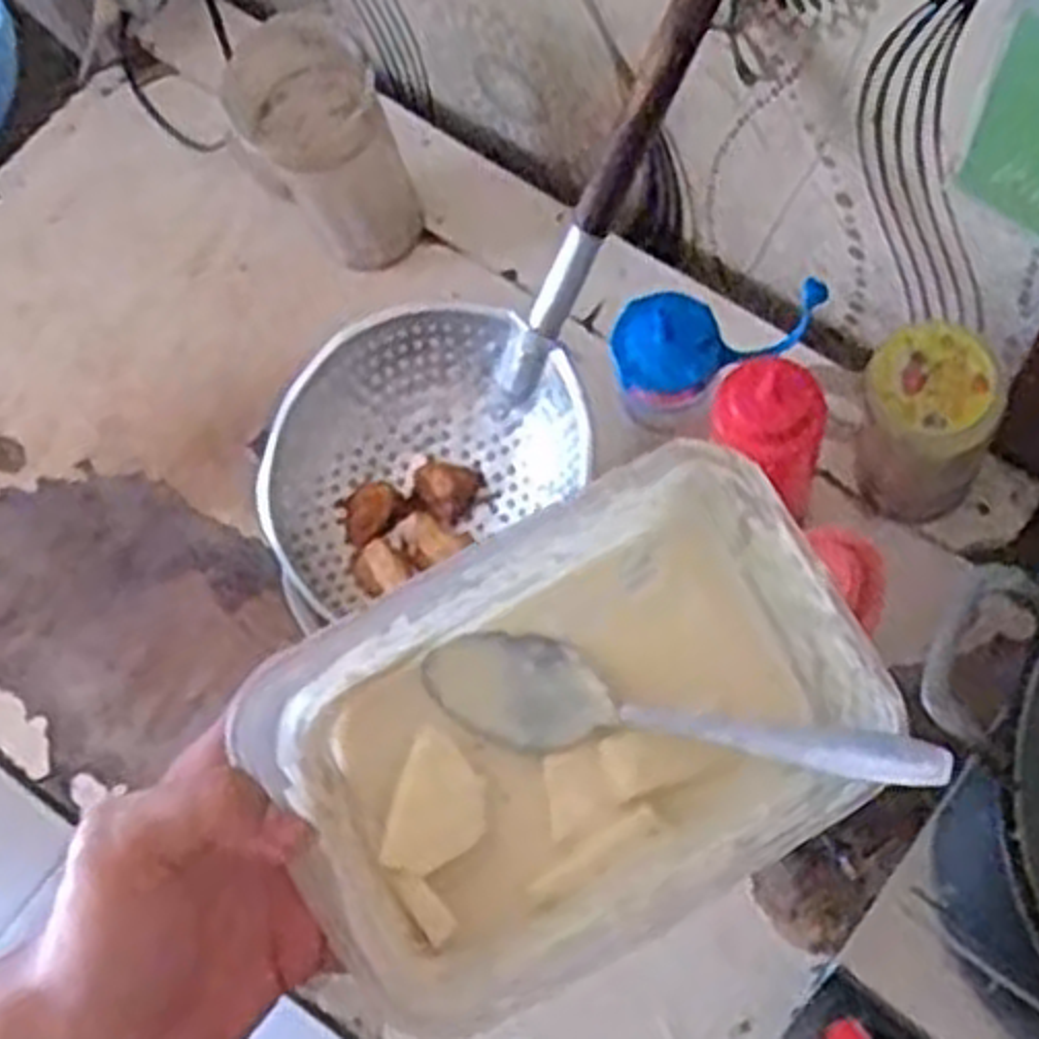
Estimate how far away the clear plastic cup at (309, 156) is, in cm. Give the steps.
Endpoints: (278, 12), (377, 270)
True size ≈ 17.7 cm
Apparent size = √((377 - 278)² + (270 - 12)²) = 276 px
Focal length ≈ 1370 px
Distance from the camera = focal length · true size / apparent size = 1370 · 17.7 / 276 = 87.9 cm
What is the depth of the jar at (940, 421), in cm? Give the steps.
Endpoints: (931, 320), (931, 520)
True size ≈ 11.7 cm
Apparent size = 520 - 320 = 200 px
Distance from the camera = focal length · true size / apparent size = 1370 · 11.7 / 200 = 80.1 cm
